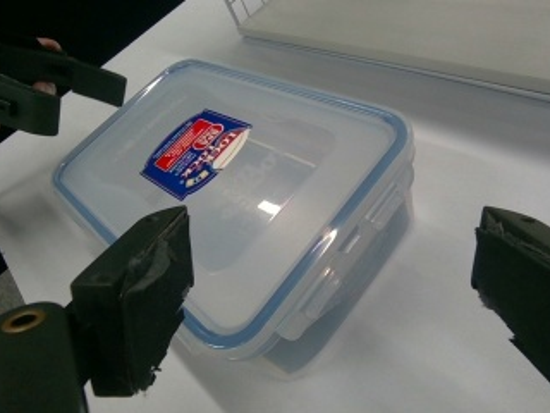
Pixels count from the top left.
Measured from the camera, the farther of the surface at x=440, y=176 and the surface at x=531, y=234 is the surface at x=440, y=176.
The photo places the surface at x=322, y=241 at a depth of 0.134 meters.
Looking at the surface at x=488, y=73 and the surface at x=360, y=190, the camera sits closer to the surface at x=360, y=190.
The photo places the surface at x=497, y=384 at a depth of 0.147 meters.
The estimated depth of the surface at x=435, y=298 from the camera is 0.176 meters.
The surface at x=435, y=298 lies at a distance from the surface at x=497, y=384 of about 0.043 meters.
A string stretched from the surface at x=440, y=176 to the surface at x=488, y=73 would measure 0.081 meters.
